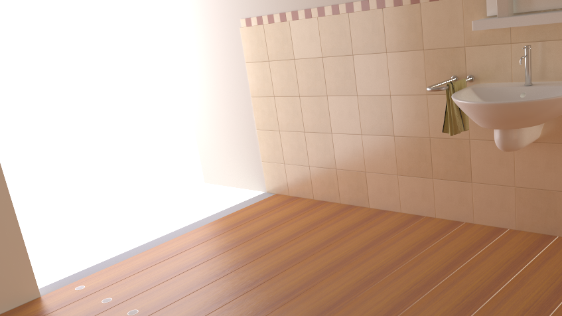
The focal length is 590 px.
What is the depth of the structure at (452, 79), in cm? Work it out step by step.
Edge pixels: (426, 90), (472, 75)
Real size ≈ 26.8 cm
Apparent size = sqrt((472 - 426)^2 + (90 - 75)^2) = 48 px
Distance from the camera = focal length * real size / apparent size = 590 * 26.8 / 48 = 329.4 cm
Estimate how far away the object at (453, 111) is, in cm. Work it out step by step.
Edge pixels: (456, 80), (456, 134)
Real size ≈ 30.0 cm
Apparent size = 134 - 80 = 54 px
Distance from the camera = focal length * real size / apparent size = 590 * 30.0 / 54 = 327.8 cm
